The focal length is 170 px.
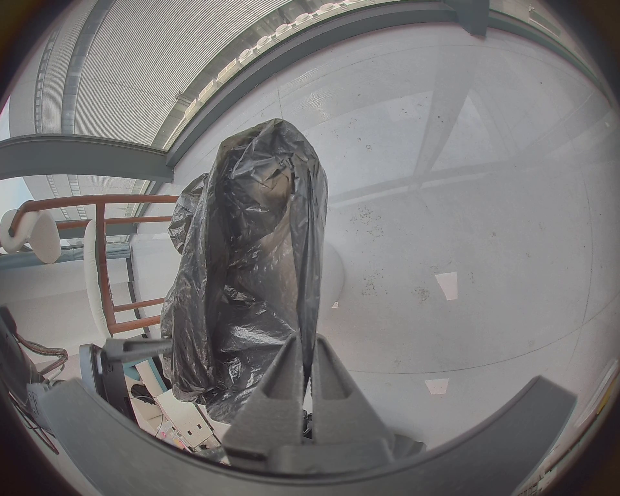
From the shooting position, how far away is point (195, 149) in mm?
625

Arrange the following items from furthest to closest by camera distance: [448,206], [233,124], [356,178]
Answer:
[233,124], [356,178], [448,206]

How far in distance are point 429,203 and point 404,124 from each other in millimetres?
171

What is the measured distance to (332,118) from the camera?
1.099ft

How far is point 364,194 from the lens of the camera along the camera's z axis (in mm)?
326

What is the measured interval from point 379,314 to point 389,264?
110 mm

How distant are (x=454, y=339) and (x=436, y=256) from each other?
188mm

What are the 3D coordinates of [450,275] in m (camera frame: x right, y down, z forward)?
(0.269, 0.051, 0.260)

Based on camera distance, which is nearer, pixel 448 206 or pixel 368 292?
pixel 448 206

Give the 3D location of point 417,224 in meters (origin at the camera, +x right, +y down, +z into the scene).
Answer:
(0.203, -0.045, 0.284)

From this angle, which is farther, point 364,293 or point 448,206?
point 364,293

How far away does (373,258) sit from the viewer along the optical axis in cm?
33.1

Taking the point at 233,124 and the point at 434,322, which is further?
the point at 233,124

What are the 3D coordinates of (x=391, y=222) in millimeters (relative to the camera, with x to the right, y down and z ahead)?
(160, -50, 306)

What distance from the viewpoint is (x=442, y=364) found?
0.873 feet

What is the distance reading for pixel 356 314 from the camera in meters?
0.357

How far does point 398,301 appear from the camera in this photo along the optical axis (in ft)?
1.024

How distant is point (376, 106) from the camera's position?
0.936 ft

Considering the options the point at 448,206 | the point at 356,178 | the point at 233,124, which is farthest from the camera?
the point at 233,124

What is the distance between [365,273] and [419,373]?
0.283 m

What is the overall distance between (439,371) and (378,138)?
53.4 cm

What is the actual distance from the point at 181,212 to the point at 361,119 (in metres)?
0.387

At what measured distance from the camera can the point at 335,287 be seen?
1.200 feet
